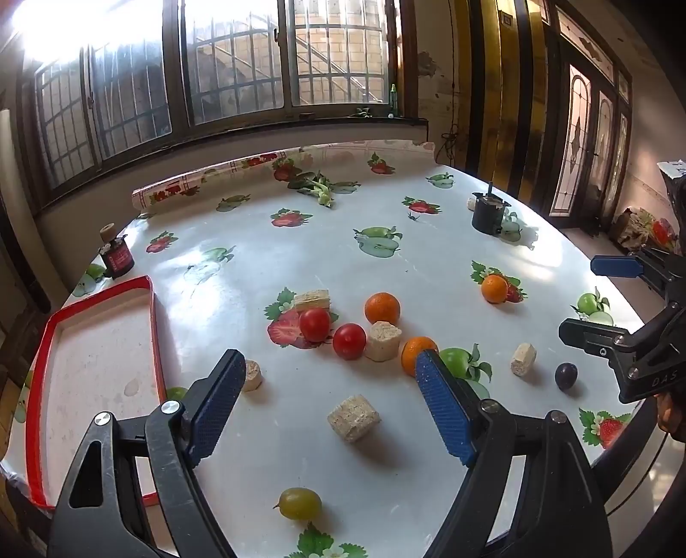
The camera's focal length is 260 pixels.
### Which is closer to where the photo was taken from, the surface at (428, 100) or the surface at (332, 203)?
The surface at (332, 203).

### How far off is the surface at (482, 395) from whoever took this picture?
~192 millimeters.

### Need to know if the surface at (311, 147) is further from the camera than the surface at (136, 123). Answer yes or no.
No.

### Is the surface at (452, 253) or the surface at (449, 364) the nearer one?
The surface at (449, 364).

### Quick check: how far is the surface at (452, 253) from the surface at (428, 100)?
~1359 millimeters.

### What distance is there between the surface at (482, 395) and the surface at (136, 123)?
~1970 millimeters.

